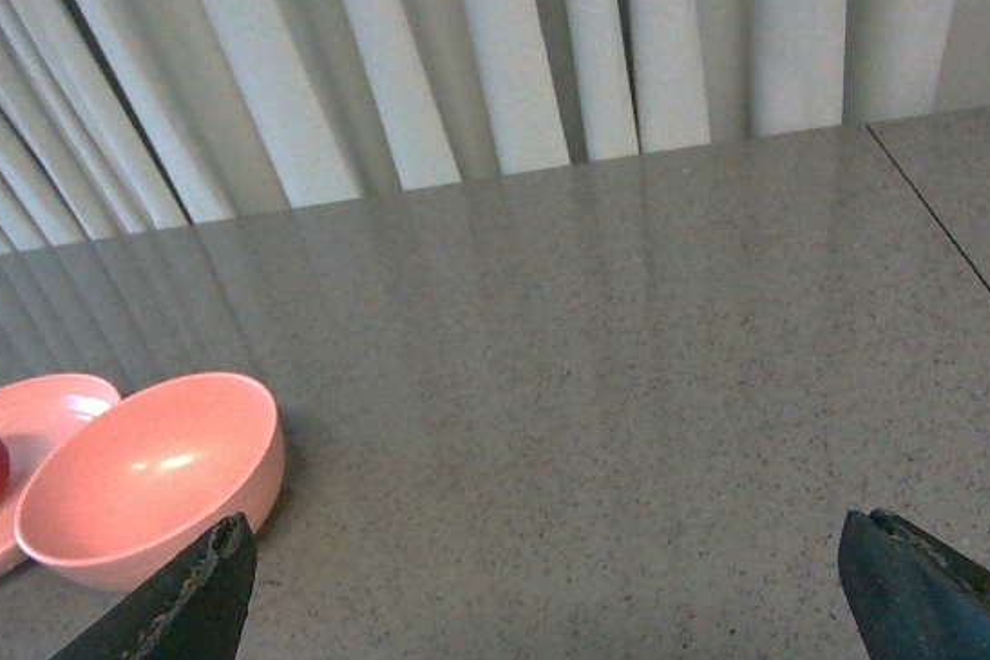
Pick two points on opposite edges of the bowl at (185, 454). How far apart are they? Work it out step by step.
Physical size: about 13.0 cm
Edge pixels: (21, 545), (279, 422)
Apparent size = sqrt((279 - 21)^2 + (545 - 422)^2) = 286 px
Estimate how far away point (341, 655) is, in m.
0.32
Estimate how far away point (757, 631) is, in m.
0.28
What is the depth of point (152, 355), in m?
0.58
